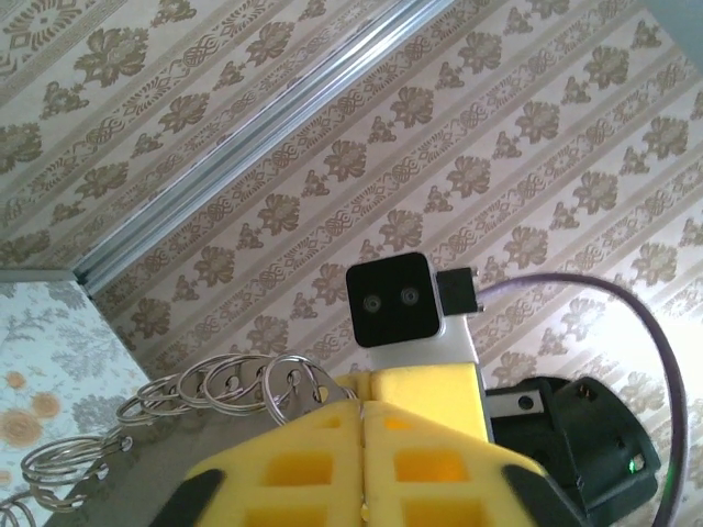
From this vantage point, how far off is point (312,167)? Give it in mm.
682 mm.
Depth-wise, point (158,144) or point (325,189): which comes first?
Point (158,144).
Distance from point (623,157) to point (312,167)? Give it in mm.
482 mm.
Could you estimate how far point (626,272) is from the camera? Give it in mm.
650 mm.
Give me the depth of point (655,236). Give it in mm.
648 mm.
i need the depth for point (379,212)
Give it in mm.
675 mm.
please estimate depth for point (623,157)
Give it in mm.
652 mm.
